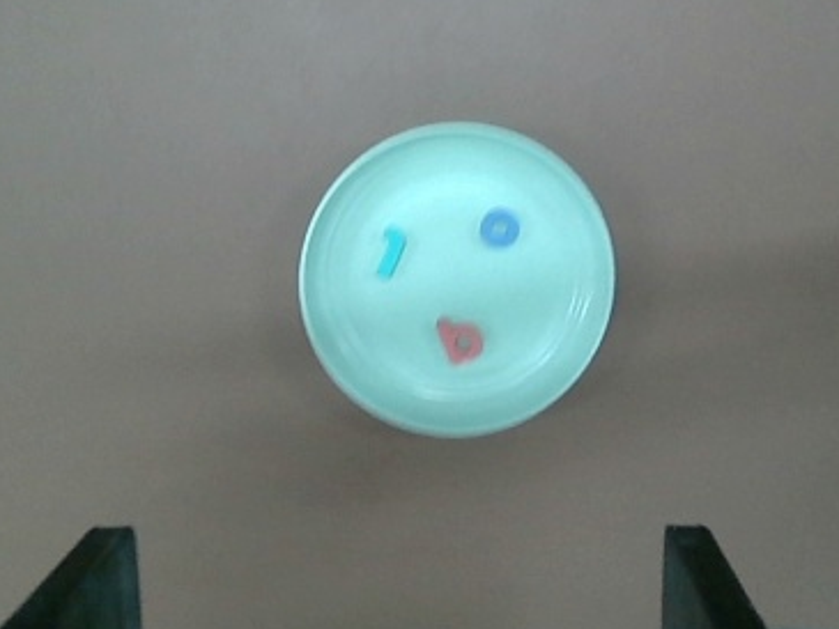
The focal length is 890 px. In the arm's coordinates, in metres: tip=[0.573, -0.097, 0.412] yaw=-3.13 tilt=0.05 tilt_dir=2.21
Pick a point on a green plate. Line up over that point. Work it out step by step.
Green plate: pixel (375, 338)
Where the gripper would land: (426, 226)
Offset right in the picture: about -0.034 m
Offset up in the picture: about -0.071 m
Picture right, in the arm's axes = (cos(yaw), sin(yaw)) = (cos(-3.13), sin(-3.13)) = (-1.000, -0.012)
Picture up, in the arm's axes = (-sin(yaw), cos(yaw)) = (0.012, -1.000)
Move = offset right * picture right + offset up * picture up = -0.034 * (-1.000, -0.012) + (-0.071) * (0.012, -1.000) = (0.033, 0.071) m
Target = tip + move = (0.573, -0.097) + (0.033, 0.071) = (0.606, -0.026) m
Distance to move = sqrt(0.033^2 + 0.071^2) = 0.078 m
Lined up to begin with (within 0.02 m)? 0.078 >= 0.02, so no
